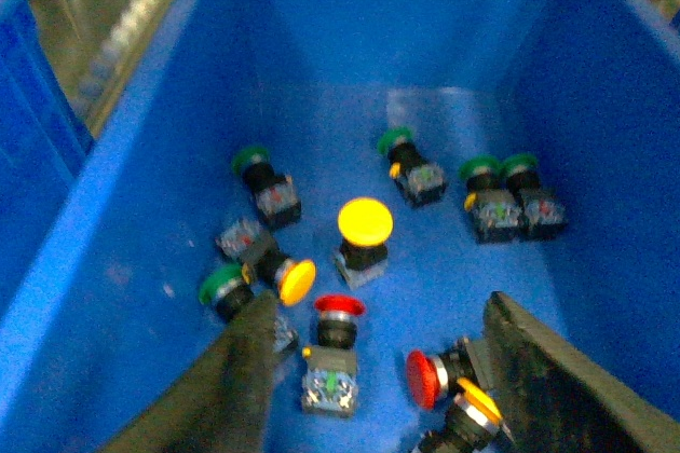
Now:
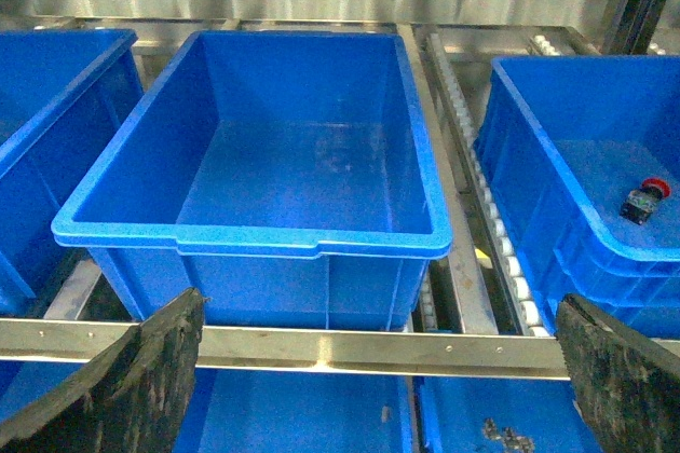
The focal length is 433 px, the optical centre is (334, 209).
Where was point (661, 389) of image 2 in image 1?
on the gripper
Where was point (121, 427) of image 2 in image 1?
on the gripper
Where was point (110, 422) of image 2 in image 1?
on the gripper
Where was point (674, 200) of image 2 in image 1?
out of view
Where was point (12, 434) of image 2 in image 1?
on the gripper
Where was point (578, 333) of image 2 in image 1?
on the gripper
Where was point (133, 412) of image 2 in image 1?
on the gripper
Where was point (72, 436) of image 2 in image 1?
on the gripper
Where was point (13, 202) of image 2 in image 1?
out of view
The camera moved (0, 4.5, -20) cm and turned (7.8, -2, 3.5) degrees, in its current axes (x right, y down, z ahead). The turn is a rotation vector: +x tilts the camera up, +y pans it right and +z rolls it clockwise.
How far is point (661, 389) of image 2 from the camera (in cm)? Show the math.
Same point in image 1: it moves with the camera, so can't triangulate
Depth by eye ≈ 7.1 cm
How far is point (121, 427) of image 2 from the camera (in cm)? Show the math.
Same point in image 1: it moves with the camera, so can't triangulate
Depth by eye ≈ 6.9 cm
